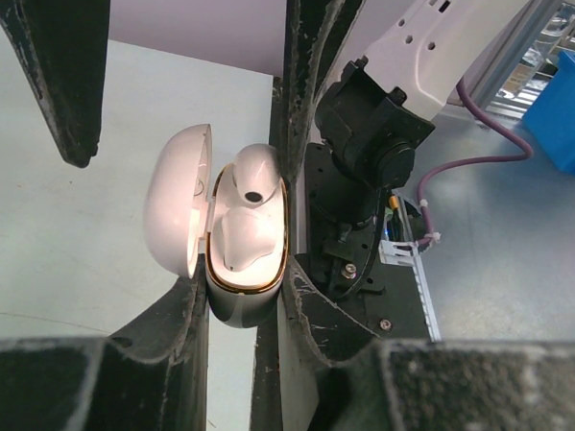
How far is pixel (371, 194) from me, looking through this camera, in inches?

15.2 in from the camera.

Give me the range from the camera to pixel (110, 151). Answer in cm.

About 41.8 cm.

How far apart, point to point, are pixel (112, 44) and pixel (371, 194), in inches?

Roughly 16.7 in in a straight line.

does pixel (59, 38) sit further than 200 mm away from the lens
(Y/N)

N.

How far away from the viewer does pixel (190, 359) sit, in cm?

It's roughly 7.8 cm from the lens.

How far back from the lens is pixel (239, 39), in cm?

61.0 cm or so.

